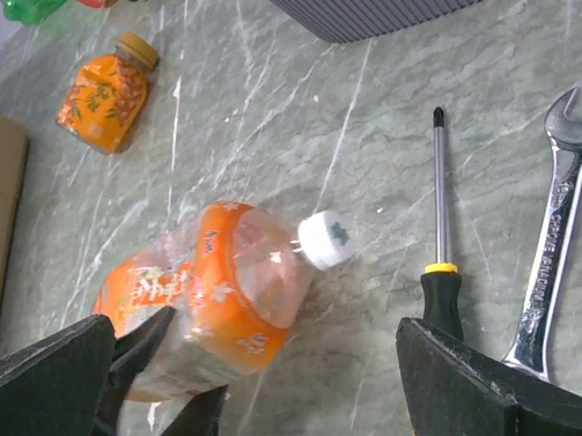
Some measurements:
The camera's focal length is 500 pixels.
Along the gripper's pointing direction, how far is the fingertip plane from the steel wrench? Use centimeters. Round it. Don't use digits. twelve centimetres
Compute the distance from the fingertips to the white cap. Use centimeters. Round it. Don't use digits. thirteen centimetres
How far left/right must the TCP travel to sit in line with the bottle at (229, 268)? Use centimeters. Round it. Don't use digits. left two centimetres
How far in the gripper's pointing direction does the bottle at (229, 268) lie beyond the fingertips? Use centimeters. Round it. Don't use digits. nine centimetres
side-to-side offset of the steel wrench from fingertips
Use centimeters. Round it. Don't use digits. right fifteen centimetres
